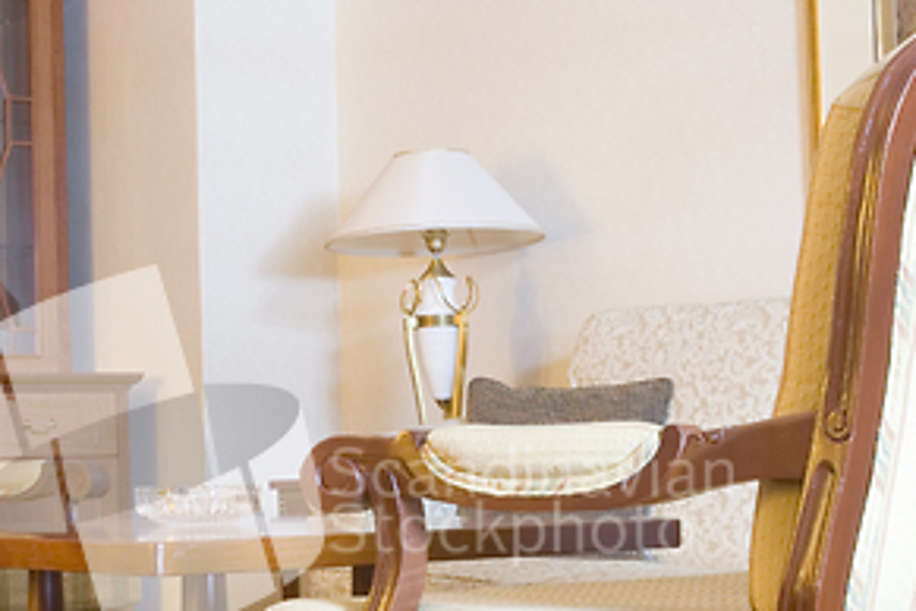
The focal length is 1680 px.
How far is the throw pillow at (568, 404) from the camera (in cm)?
298.2
